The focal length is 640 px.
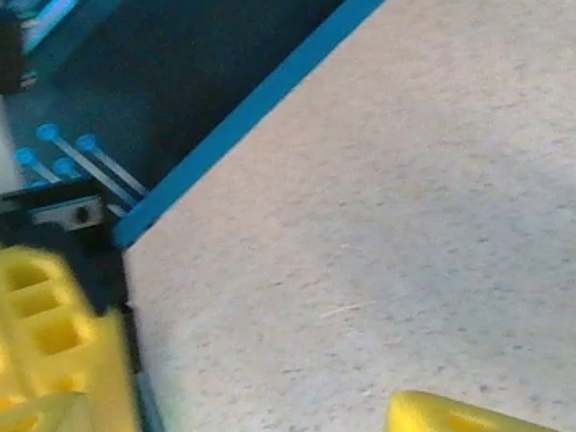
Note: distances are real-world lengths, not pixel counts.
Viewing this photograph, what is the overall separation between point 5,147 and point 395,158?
1.207 feet

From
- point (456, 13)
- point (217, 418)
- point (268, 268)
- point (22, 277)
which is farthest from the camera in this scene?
point (456, 13)

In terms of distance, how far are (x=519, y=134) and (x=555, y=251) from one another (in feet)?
0.333

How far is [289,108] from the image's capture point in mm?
644

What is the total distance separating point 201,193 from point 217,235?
3.06 inches

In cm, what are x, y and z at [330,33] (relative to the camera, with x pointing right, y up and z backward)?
(4.6, 20.1, -70.2)

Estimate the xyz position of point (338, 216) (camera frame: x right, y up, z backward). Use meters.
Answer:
(0.038, 0.000, -0.506)

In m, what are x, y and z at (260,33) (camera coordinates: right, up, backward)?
(-0.032, 0.205, -0.707)

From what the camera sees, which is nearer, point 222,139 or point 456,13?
point 456,13

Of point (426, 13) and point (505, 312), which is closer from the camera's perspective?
point (505, 312)

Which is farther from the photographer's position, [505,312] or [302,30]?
[302,30]

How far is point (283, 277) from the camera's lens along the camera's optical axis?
0.502 meters

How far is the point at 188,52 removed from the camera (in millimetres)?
683

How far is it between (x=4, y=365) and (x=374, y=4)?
2.067 feet

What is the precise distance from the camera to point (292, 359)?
0.448 m

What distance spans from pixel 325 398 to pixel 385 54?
1.089ft

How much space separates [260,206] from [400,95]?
0.155 m

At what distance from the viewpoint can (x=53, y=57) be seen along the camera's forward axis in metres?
0.629

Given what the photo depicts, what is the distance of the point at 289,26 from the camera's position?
2.351ft

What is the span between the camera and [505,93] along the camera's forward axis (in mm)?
478

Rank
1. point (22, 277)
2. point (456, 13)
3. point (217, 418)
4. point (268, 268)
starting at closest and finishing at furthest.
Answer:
point (22, 277) < point (217, 418) < point (268, 268) < point (456, 13)

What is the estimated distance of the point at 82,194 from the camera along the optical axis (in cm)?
20.0

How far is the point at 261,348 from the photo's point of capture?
1.544 feet
